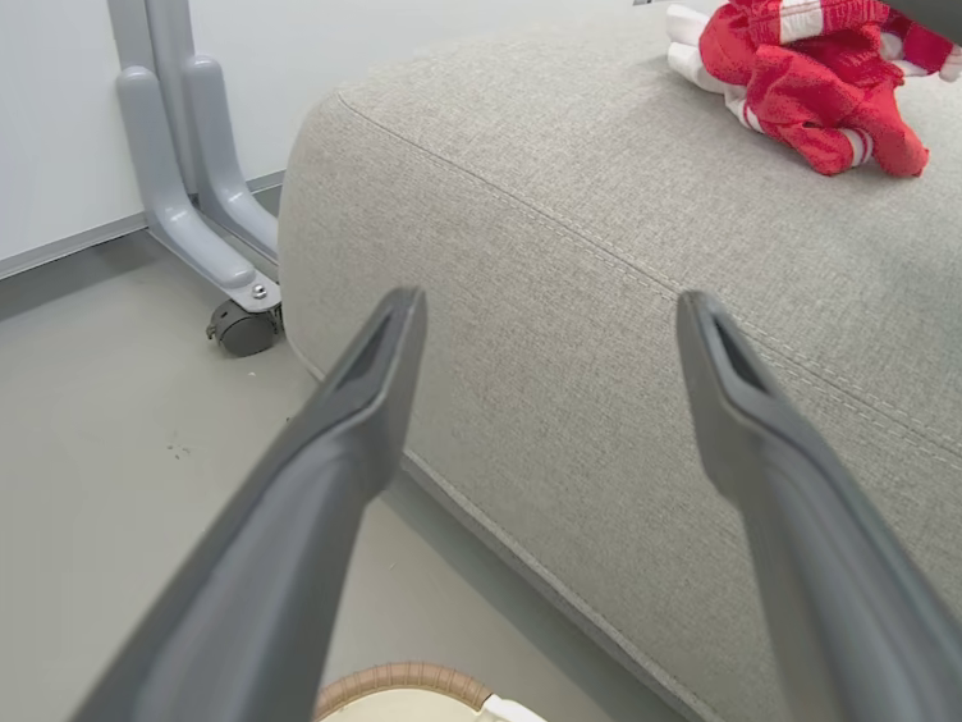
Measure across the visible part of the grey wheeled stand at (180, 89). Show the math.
True size ~ 10.2 cm
Edge pixels: (120, 106), (221, 78)
Size in pixels = sqrt((221 - 120)**2 + (106 - 78)**2) = 105 px
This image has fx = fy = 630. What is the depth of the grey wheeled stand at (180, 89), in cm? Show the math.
Distance = focal length * true size / size in pixels = 630 * 10.2 / 105 = 61.2 cm
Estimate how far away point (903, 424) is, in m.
0.254
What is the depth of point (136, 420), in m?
0.563
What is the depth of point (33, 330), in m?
0.621
